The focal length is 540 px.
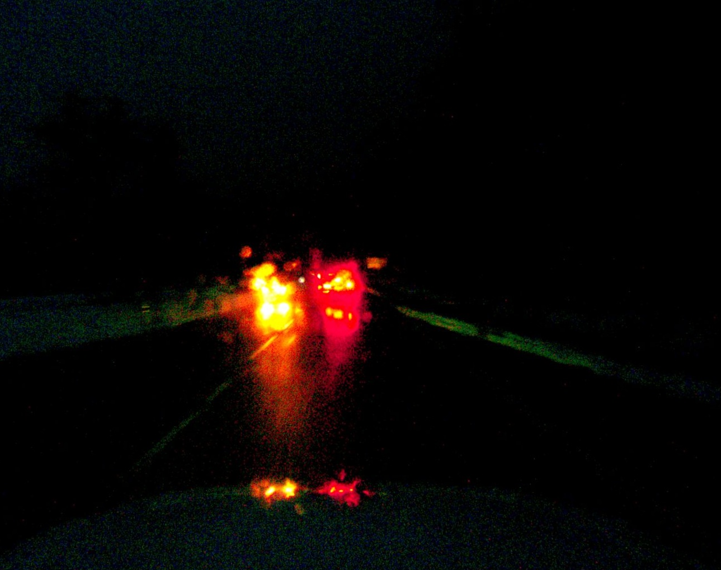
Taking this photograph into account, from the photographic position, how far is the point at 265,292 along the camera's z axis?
39416 millimetres

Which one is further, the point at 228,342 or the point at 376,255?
the point at 376,255

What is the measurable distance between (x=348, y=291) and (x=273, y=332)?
18.2 metres

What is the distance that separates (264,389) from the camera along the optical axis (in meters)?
7.46

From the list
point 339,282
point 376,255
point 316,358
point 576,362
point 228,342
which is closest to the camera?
point 576,362

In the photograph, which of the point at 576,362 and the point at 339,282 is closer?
the point at 576,362

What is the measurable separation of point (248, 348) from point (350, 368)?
3887 mm

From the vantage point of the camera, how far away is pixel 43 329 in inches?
666

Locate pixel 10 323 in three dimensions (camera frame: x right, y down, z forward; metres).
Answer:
(-10.99, 1.18, 16.41)

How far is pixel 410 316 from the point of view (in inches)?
761

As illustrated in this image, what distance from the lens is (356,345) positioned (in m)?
12.4

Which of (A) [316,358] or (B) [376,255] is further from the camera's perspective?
(B) [376,255]

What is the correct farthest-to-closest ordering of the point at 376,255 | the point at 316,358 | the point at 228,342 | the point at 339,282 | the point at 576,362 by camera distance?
the point at 376,255 > the point at 339,282 > the point at 228,342 > the point at 316,358 > the point at 576,362

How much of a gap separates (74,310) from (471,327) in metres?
17.2

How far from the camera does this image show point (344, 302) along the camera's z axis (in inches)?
1309

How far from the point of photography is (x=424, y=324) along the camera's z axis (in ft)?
55.7

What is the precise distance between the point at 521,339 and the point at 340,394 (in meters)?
6.07

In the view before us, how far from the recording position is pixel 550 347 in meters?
10.8

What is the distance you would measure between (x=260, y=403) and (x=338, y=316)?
2650 cm

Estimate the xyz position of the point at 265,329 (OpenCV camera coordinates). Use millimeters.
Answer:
(-2977, 1357, 16852)

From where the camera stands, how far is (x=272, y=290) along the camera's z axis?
1543 inches

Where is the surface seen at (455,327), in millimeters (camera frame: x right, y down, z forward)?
(2550, 1130, 14902)

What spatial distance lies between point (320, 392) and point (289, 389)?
1.63 ft
